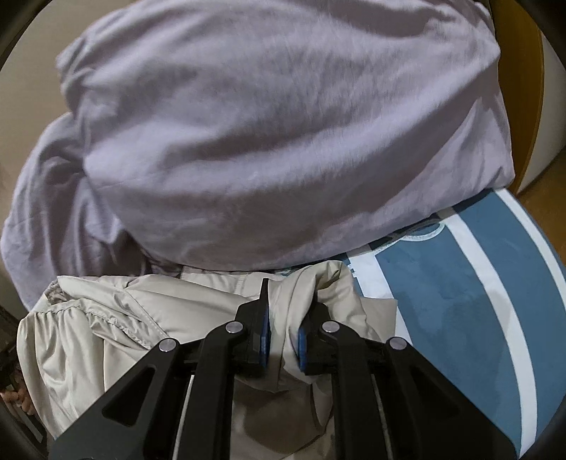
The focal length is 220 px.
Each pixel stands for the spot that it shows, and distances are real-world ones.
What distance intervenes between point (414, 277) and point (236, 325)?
18.7 centimetres

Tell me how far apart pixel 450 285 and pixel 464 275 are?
0.071ft

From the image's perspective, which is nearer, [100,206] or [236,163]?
[236,163]

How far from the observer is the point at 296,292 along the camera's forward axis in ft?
0.317

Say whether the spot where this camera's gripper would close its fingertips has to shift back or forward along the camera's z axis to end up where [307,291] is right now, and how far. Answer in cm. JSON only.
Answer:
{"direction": "back", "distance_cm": 3.4}

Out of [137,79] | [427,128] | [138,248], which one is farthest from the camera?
[138,248]

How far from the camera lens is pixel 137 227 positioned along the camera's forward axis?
0.632 ft

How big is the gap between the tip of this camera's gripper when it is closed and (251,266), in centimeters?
10.7

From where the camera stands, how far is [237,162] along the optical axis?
14.8 cm

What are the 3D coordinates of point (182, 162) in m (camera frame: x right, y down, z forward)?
(-0.073, -0.049, 0.143)

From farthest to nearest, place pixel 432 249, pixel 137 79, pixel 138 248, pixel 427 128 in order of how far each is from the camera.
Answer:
pixel 138 248
pixel 432 249
pixel 427 128
pixel 137 79

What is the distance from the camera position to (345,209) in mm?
185

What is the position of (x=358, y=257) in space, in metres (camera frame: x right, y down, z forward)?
(0.080, 0.031, 0.222)

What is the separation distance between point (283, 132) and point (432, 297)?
19.9cm

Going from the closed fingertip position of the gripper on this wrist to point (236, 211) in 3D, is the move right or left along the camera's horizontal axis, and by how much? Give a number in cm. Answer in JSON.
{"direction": "left", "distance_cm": 3.7}

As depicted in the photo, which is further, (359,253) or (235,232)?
(359,253)

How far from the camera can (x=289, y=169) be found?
15.1 cm

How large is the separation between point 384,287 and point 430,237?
0.268ft

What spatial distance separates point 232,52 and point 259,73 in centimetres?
2.6

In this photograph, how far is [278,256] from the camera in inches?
8.68

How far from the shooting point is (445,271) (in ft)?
0.580

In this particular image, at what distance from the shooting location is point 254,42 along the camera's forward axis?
0.362 feet

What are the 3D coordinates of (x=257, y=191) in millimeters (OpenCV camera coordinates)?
(-18, -27, 156)

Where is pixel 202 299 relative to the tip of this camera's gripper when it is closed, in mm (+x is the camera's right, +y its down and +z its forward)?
(-64, 19, 29)

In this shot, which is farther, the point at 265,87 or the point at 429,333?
the point at 429,333

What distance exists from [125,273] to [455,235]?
1.454 ft

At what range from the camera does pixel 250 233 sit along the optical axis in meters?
0.187
